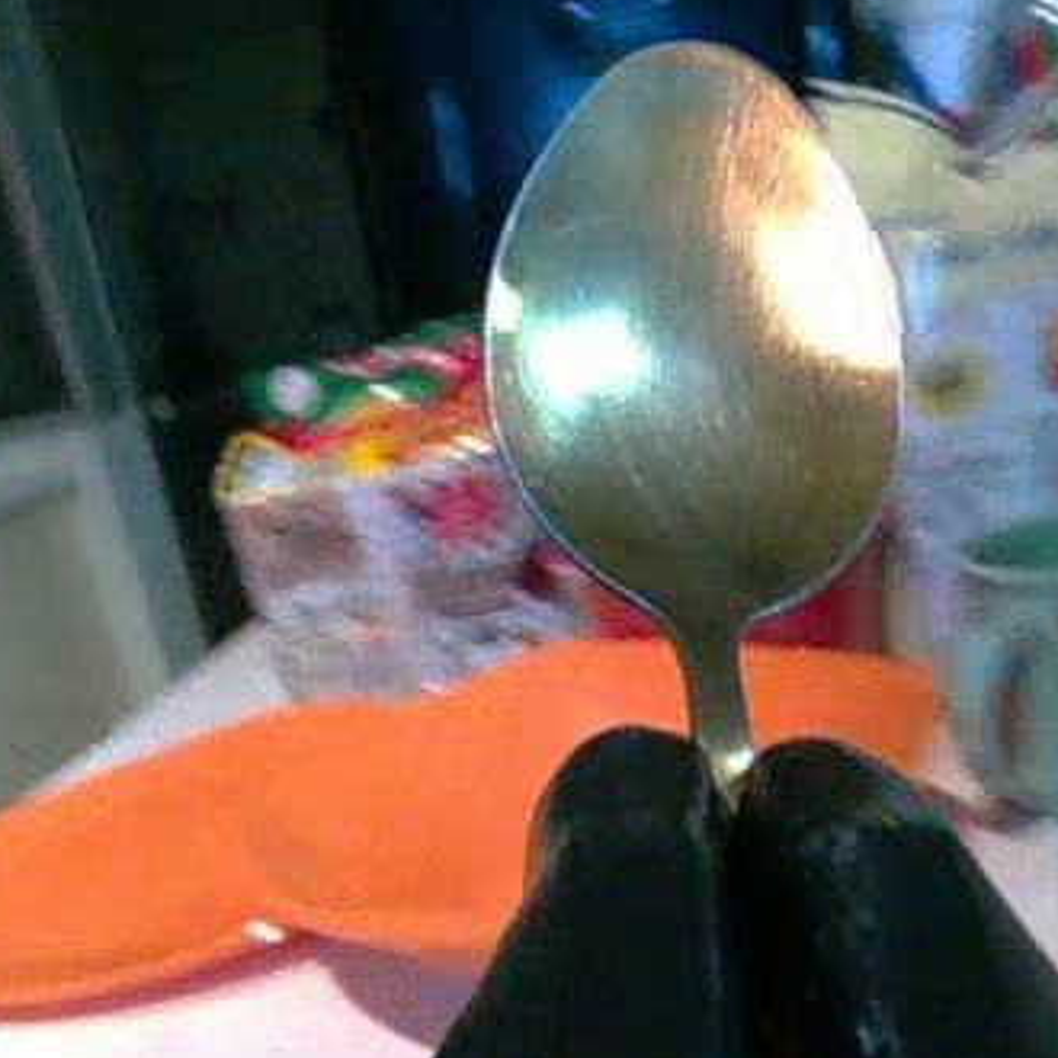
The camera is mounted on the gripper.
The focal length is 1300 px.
Can I get the width of the spoon? I need it in millimeters. A rough figure will do.
Roughly 42 mm
What's the camera's distance to the spoon? I need it in millimeters. A rough figure will do.
Roughly 122 mm
